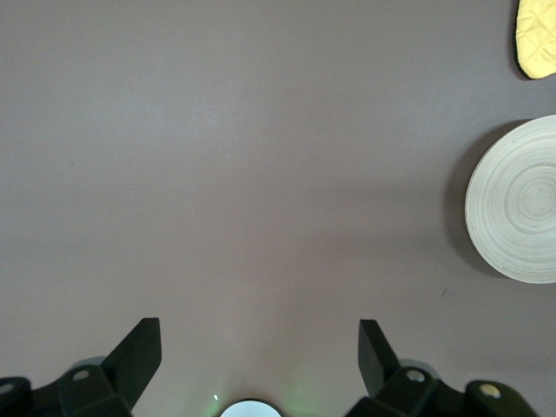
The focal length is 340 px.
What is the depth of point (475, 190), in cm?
59.3
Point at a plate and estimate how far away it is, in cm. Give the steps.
Position in the image: (510, 199)
Edge pixels: (510, 132), (510, 277)
Span in the image = 277 - 132 = 145 px
Actual span ≈ 26.2 cm
Distance from the camera = focal length * actual span / span in the image = 340 * 26.2 / 145 = 61.4 cm
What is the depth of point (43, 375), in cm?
70.4
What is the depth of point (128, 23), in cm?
57.3
